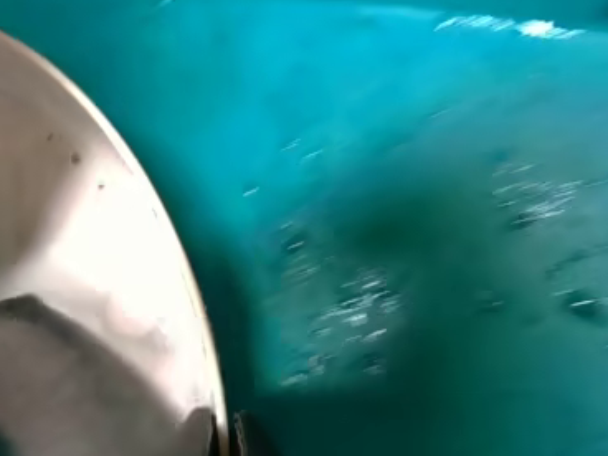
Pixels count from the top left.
In this picture, how far from the camera is the spot at (119, 316)? Roughly is fine.
11 centimetres
At what distance from the camera does the spot at (243, 288) appear? Roughly is fine.
10 centimetres
Checking: how far is the wet tray floor near (493, 195) from my camera right now? Roughly is fine.
10 centimetres
how far the wet tray floor near (493, 195) from the spot at (501, 258)
Roughly is fine.
1 centimetre
